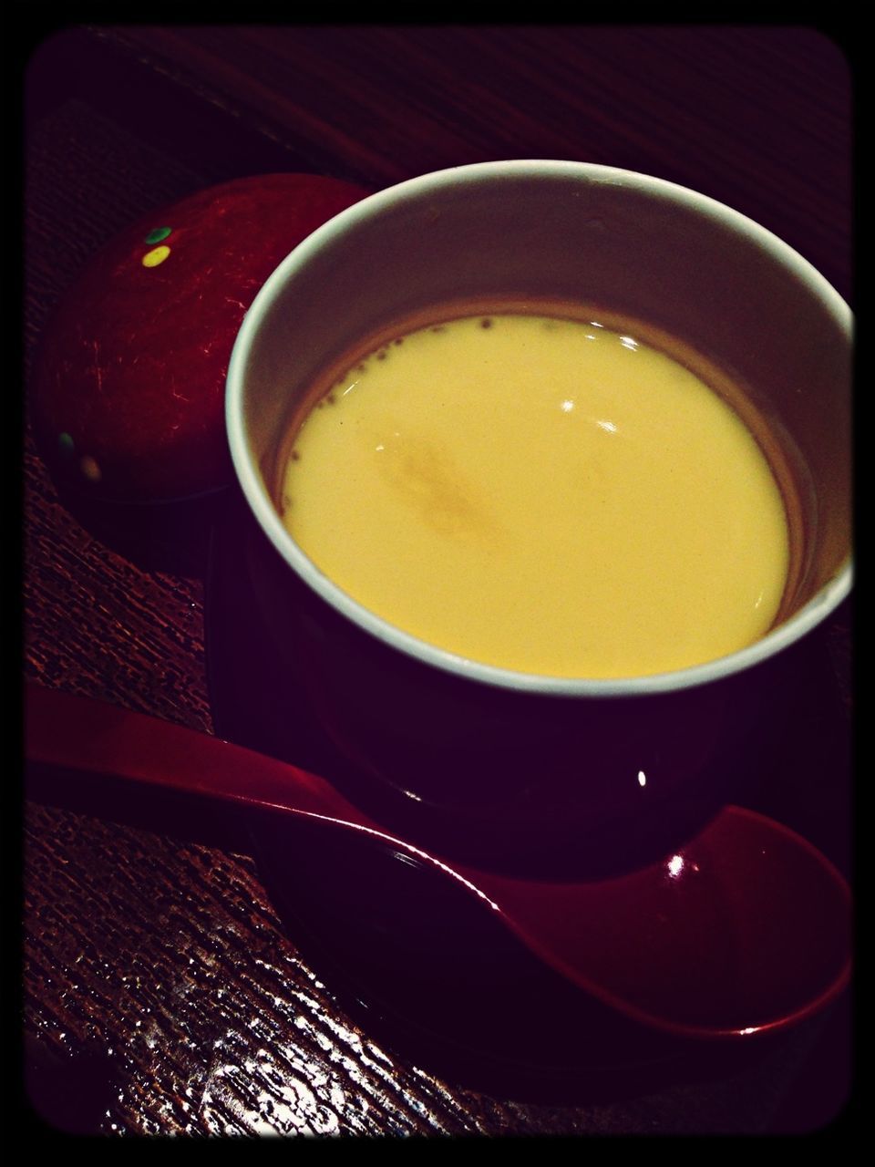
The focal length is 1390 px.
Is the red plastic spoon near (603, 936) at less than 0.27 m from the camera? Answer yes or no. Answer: Yes
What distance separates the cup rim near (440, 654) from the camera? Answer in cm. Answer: 14.9 cm
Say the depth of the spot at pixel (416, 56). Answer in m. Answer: 0.259 m
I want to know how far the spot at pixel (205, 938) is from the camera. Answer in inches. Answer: 7.3 in
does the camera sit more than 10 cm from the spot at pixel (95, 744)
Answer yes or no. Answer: Yes
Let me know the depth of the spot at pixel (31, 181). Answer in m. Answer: 0.239 m
